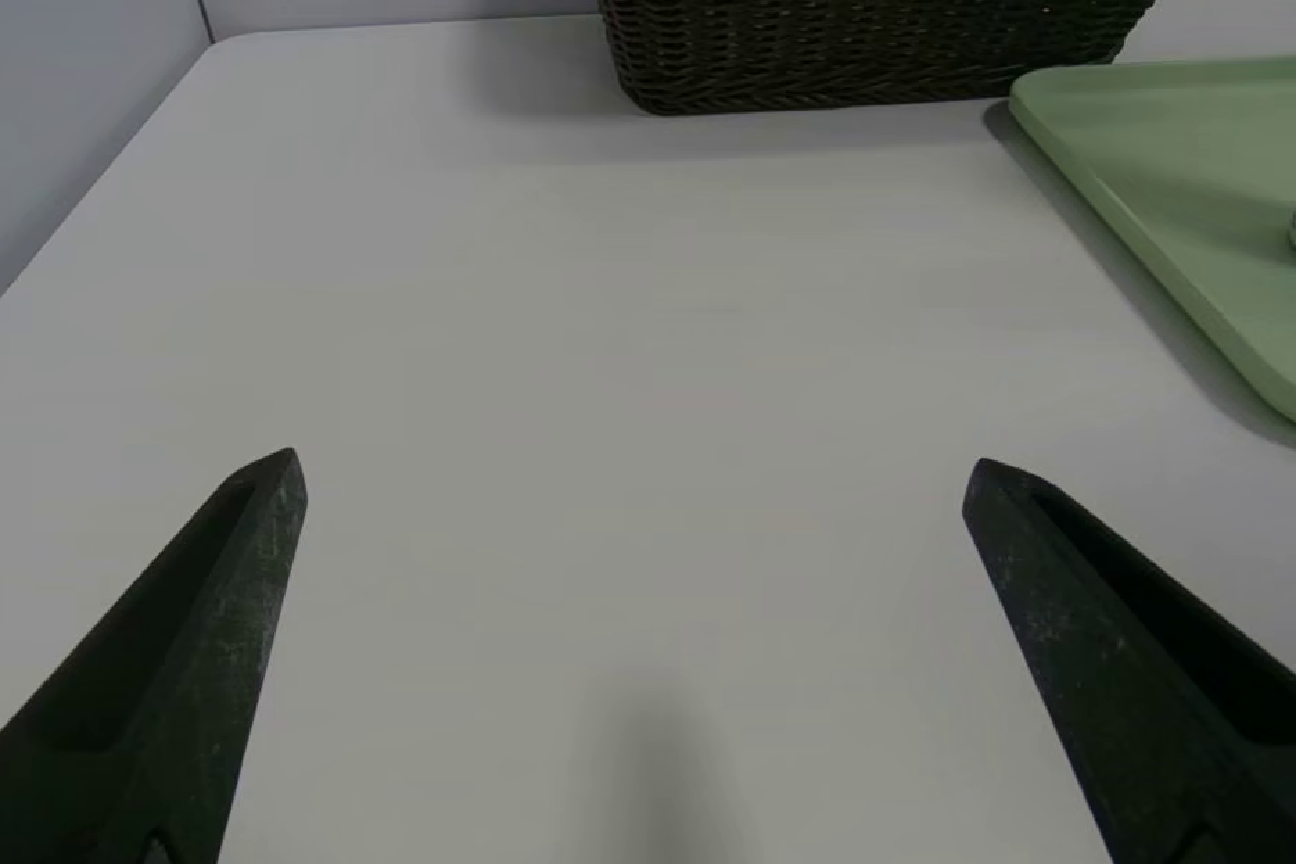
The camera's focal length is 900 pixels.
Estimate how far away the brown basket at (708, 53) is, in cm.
42.6
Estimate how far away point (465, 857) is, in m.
0.178
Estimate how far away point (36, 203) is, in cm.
39.1
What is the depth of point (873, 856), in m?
0.174
